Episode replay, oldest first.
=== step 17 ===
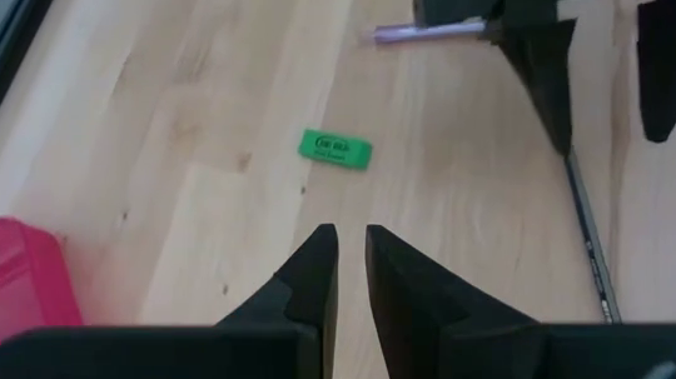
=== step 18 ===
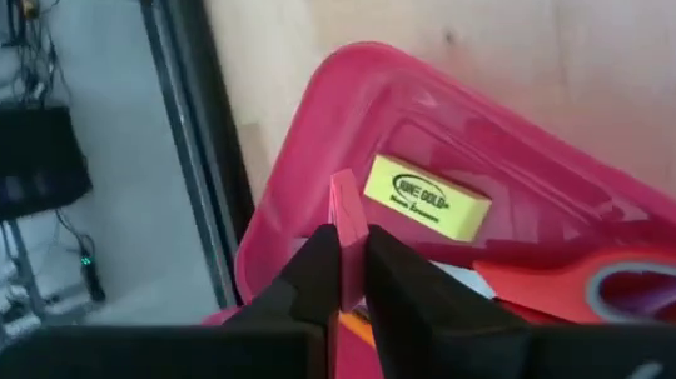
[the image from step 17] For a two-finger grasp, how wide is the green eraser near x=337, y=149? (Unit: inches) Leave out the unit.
0.9
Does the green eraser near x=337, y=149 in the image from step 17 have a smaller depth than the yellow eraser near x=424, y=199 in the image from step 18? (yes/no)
No.
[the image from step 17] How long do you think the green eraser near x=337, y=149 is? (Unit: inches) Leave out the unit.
1.9
